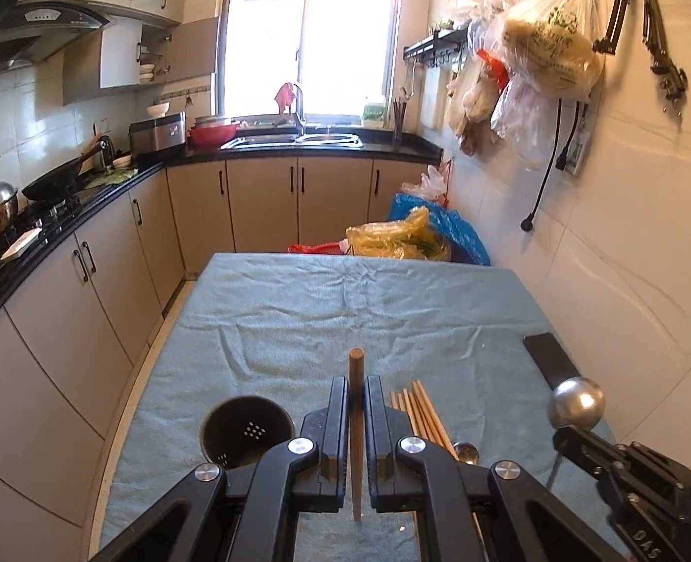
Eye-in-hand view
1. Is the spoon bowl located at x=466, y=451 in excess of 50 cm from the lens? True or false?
False
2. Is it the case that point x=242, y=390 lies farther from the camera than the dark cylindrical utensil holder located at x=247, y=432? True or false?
True
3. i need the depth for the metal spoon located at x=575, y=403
I'd estimate 13.8 cm.
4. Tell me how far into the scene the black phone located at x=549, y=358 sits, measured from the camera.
Looks like 43.5 cm.
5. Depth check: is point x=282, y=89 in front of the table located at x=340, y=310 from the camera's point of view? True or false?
False
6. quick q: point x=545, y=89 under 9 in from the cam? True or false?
False
